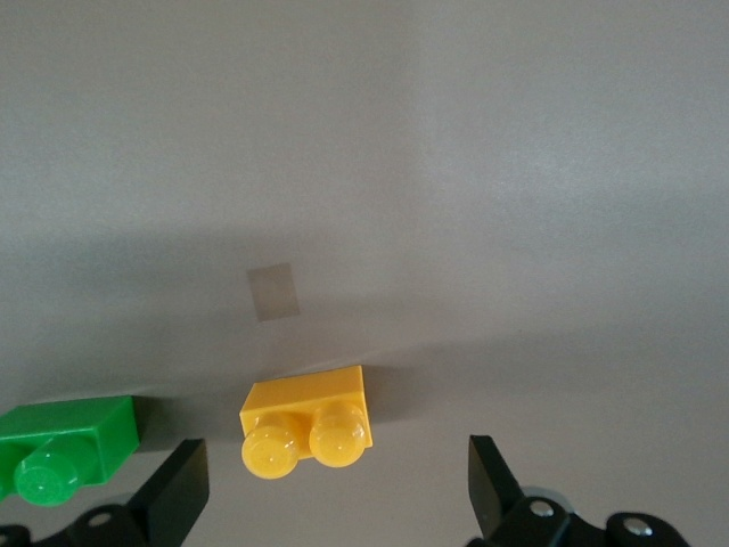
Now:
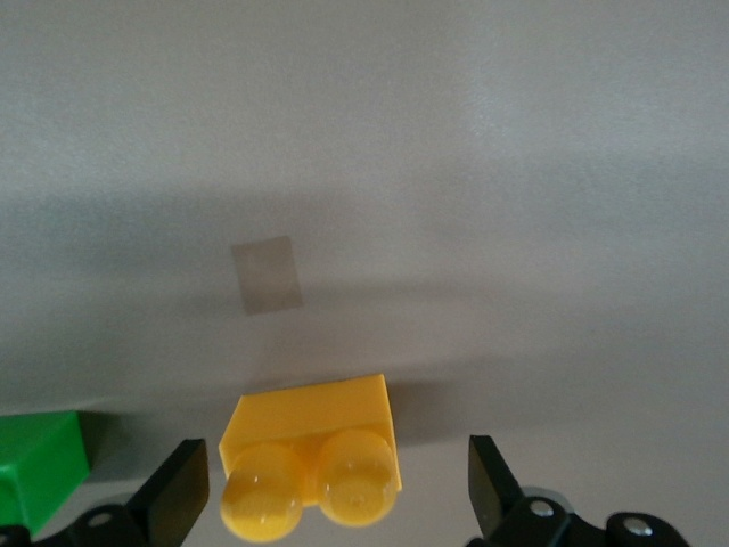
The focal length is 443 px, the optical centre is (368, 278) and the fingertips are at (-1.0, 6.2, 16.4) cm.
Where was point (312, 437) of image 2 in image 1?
[306, 408]
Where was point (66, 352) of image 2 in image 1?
[124, 351]
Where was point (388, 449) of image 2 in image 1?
[363, 417]
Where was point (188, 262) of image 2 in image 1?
[215, 283]
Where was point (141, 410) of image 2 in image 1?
[179, 395]
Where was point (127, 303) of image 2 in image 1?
[170, 314]
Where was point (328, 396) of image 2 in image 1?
[319, 381]
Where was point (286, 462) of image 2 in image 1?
[288, 424]
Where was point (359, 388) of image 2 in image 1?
[342, 375]
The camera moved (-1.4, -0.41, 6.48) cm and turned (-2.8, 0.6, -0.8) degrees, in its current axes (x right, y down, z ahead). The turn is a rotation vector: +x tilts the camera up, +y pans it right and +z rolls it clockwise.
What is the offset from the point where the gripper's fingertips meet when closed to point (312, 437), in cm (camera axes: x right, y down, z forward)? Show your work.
Match in image 1: (306, 408)
Lens distortion: small
Corrected for the turn = (306, 408) rotated by (2.8, -0.6, 0.8) degrees = (300, 384)
Parallax in y = 384 - 437 = -53 px
Pixels from centre = 384 - 278 = 106 px
Depth = (focal length × move down - pixels from centre × move ahead) / parallax = (443 × (-0.41) - 106 × 6.48) / (-53) = (-181.63 - 686.88) / (-53) = -868.51 / (-53) = 16.4 cm
Right of the camera = (x - centre x) × depth / focal length = (312 - 368) × 16.4 / 443 = -2.1 cm
Down from the camera = (y - centre y) × depth / focal length = (437 - 278) × 16.4 / 443 = 5.9 cm
From the fingertips = (right, down, depth) - fingertips = (-2.1, 5.9, 16.4) - (-1.0, 6.2, 16.4) = (-1.1, -0.3, 0.0) cm
Between the fingers? yes
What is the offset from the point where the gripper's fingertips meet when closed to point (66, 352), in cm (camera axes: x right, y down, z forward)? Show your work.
Match in image 1: (124, 351)
Lens distortion: small
Corrected for the turn = (124, 351) rotated by (2.8, -0.6, 0.8) degrees = (119, 326)
Parallax in x = 119 - 66 = 53 px
Pixels from centre = 119 - 368 = -249 px
Depth = (focal length × move right - pixels from centre × move ahead) / parallax = (443 × (-1.4) - (-249) × 6.48) / 53 = (-620.2 - (-1613.52)) / 53 = 993.32 / 53 = 18.7 cm
Right of the camera ≈ -12.9 cm
Down from the camera ≈ 3.2 cm
From the fingertips = (right, down, depth) - fingertips = (-12.9, 3.2, 18.7) - (-1.0, 6.2, 16.4) = (-11.9, -3.0, 2.3) cm
Between the fingers? no
